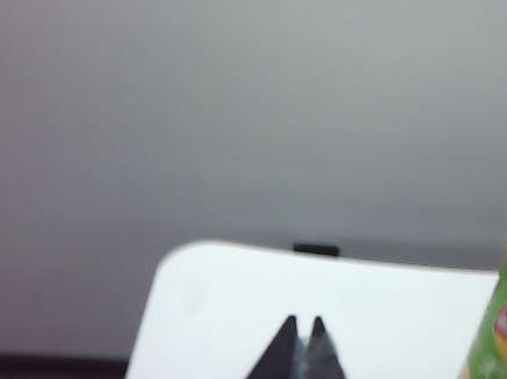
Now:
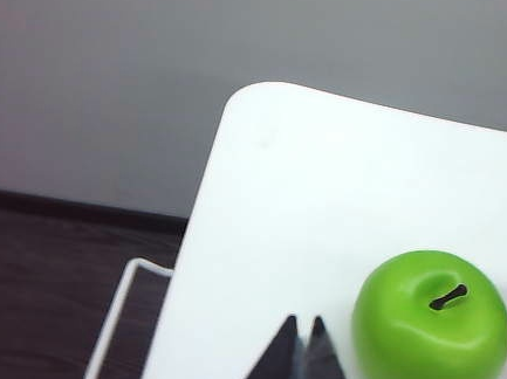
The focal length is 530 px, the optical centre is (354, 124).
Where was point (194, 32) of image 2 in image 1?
[129, 184]
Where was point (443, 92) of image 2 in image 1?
[367, 217]
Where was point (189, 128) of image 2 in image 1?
[125, 273]
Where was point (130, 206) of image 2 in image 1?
[65, 358]
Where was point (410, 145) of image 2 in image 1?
[324, 294]
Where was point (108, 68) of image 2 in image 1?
[43, 224]
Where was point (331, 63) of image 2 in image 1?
[262, 200]
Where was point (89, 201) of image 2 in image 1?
[22, 357]
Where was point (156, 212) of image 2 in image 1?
[93, 361]
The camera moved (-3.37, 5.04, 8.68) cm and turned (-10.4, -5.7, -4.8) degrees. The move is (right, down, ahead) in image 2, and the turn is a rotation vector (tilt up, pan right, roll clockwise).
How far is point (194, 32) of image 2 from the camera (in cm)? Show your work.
Match in image 1: (129, 184)
Lens distortion: small
Corrected for the turn = (129, 184) rotated by (10.4, 5.7, 4.8) degrees = (189, 71)
Disparity in y = 71 − 32 = 39 px
Pixels from centre = 71 − 124 = -53 px
Depth = (focal length × move down − pixels from centre × move ahead) ÷ disparity = (530 × 5.04 − (-53) × 8.68) ÷ 39 = (2671.2 − (-460.04)) ÷ 39 = 3131.24 ÷ 39 = 80.3 cm
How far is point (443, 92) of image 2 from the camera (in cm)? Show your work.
Match in image 1: (367, 217)
Lens distortion: small
Corrected for the turn = (367, 217) rotated by (10.4, 5.7, 4.8) degrees = (416, 123)
Disparity in y = 123 − 92 = 31 px
Pixels from centre = 123 − 124 = -1 px
Depth = (focal length × move down − pixels from centre × move ahead) ÷ disparity = (530 × 5.04 − (-1) × 8.68) ÷ 31 = (2671.2 − (-8.68)) ÷ 31 = 2679.88 ÷ 31 = 86.4 cm
